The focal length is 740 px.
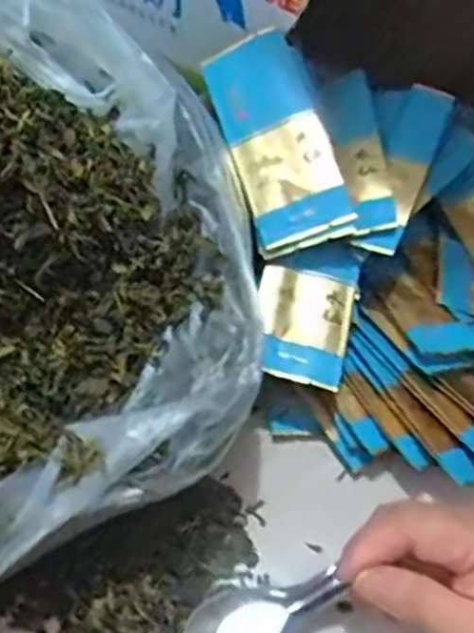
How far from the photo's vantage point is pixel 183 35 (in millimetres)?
521

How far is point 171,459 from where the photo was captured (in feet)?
1.06

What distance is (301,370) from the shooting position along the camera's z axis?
0.41 metres

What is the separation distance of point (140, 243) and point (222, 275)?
4.6 cm

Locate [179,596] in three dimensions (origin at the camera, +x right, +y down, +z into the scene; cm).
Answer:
(-2.9, 14.0, 37.2)

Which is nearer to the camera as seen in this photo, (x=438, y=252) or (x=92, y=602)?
(x=92, y=602)

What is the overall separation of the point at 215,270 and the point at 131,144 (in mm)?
82

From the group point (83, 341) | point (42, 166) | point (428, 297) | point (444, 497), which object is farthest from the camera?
point (428, 297)

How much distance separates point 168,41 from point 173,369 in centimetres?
28.4

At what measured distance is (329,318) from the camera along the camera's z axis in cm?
42.8

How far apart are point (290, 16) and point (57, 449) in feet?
0.96

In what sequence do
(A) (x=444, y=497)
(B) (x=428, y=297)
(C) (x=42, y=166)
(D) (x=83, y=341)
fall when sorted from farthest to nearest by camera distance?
1. (B) (x=428, y=297)
2. (A) (x=444, y=497)
3. (D) (x=83, y=341)
4. (C) (x=42, y=166)

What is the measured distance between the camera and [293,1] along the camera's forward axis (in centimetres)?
43.4

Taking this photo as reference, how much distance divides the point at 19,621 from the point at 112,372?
13.3cm

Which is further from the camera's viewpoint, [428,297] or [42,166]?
[428,297]

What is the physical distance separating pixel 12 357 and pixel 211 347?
96 mm

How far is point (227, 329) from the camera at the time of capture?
1.205 ft

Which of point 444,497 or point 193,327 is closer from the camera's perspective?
point 193,327

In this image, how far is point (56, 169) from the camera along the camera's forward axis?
0.33 m

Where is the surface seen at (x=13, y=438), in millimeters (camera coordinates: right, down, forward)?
(-98, 53, 319)

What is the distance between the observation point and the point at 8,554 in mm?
300

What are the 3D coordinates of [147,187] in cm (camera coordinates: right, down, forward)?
(-4.6, -6.6, 37.2)

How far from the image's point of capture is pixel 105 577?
14.59 inches
